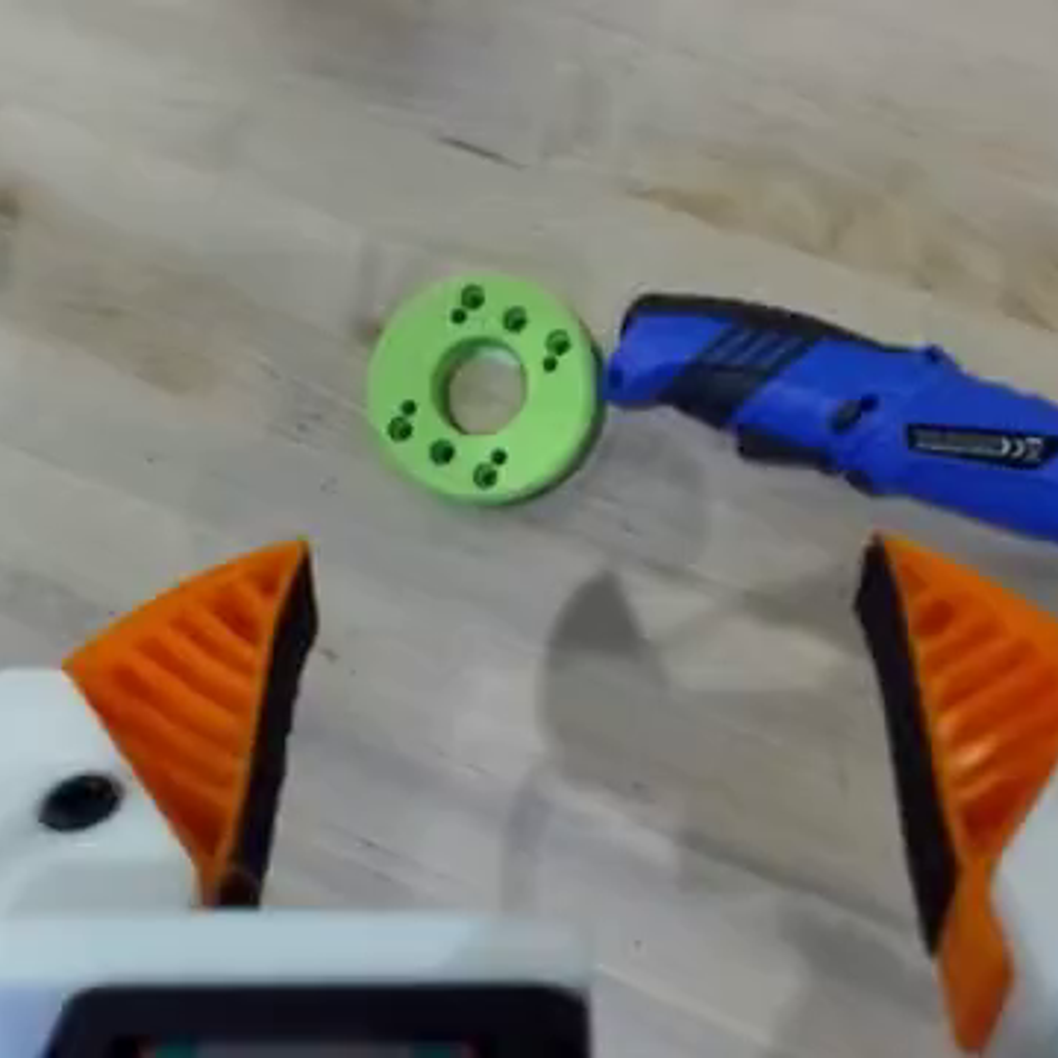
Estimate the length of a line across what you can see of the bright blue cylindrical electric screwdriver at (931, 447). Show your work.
Physical size ≈ 4.8 cm
Edges: (918, 496), (954, 363)
Size in pixels = sqrt((954 - 918)^2 + (496 - 363)^2) = 138 px
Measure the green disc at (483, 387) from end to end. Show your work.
Physical size ≈ 8.8 cm
Edges: (483, 274), (483, 504)
Size in pixels = 504 - 274 = 230 px
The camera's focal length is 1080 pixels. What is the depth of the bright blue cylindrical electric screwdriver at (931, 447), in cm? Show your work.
Distance = focal length * physical size / size in pixels = 1080 * 4.8 / 138 = 37.6 cm
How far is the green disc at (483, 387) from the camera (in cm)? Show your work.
Distance = focal length * physical size / size in pixels = 1080 * 8.8 / 230 = 41.3 cm
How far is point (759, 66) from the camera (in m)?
0.42
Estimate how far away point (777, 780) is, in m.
0.40
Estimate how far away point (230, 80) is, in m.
0.46
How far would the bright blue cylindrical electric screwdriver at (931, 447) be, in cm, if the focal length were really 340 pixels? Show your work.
Distance = focal length * physical size / size in pixels = 340 * 4.8 / 138 = 11.8 cm
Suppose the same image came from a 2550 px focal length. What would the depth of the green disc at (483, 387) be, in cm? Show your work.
Distance = focal length * physical size / size in pixels = 2550 * 8.8 / 230 = 97.6 cm
